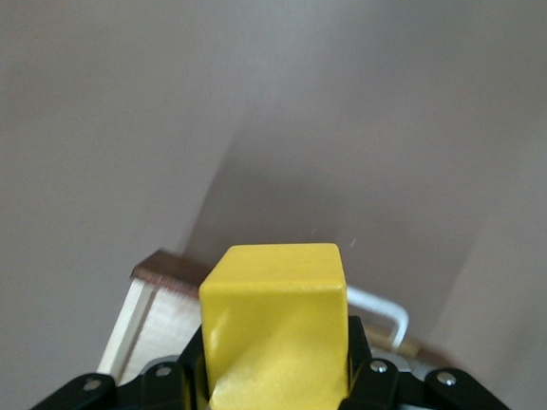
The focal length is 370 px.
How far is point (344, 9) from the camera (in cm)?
43.5
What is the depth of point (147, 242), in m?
0.45
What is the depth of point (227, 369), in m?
0.12
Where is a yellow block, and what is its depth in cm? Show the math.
Location: (273, 298)
Edge pixels: (203, 329), (346, 327)
Size in pixels = √((346 - 203)² + (329 - 327)²) = 143 px
Real size ≈ 4.8 cm
Distance from the camera = focal length × real size / size in pixels = 370 × 4.8 / 143 = 12.4 cm
